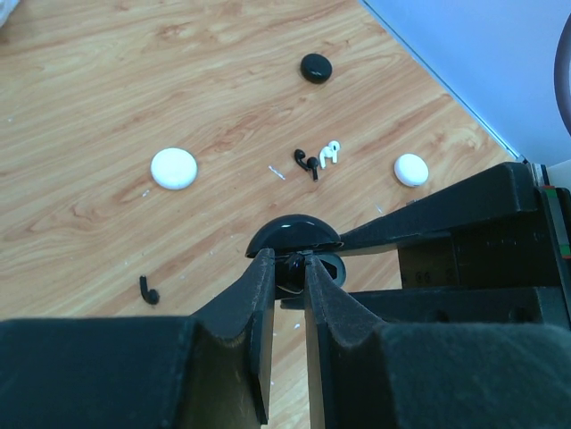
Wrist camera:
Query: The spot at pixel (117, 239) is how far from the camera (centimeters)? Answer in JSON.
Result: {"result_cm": 35.3}
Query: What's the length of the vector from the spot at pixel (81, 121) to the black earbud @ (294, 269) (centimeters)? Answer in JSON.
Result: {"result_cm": 36.4}
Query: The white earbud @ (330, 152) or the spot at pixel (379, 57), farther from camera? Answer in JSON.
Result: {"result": "spot at pixel (379, 57)"}
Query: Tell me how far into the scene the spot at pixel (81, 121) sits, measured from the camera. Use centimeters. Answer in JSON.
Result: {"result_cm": 39.4}
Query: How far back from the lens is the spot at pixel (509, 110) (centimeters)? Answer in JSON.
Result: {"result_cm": 64.2}
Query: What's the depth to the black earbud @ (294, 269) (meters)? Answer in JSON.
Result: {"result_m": 0.156}
